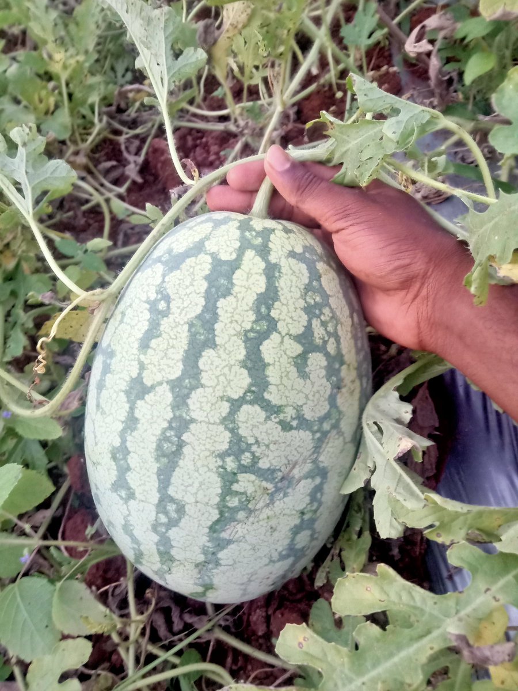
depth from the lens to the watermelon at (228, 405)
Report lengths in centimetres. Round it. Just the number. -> 51
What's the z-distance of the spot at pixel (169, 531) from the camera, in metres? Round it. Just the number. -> 0.54
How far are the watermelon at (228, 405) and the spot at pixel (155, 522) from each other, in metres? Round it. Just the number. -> 0.10
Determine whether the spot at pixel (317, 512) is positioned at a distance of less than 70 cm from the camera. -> yep
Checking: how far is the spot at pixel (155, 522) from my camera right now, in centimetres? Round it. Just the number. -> 54
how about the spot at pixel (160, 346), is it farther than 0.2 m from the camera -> yep
